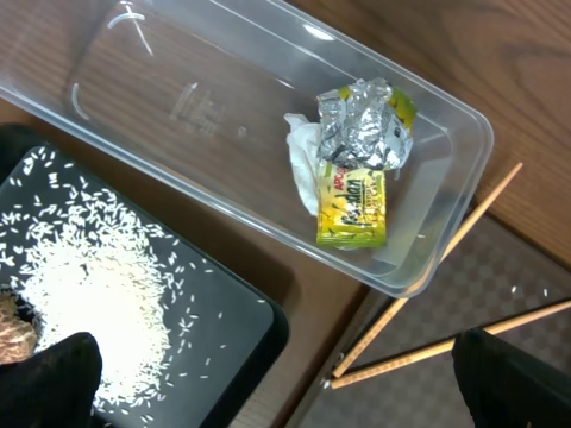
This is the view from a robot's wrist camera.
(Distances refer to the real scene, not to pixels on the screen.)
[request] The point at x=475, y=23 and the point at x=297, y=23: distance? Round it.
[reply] approx. 21 centimeters
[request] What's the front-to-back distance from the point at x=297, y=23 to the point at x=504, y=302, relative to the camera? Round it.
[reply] approx. 10 centimeters
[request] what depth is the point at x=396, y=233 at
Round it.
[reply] approx. 31 centimeters
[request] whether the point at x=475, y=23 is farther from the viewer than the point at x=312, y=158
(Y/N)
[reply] Y
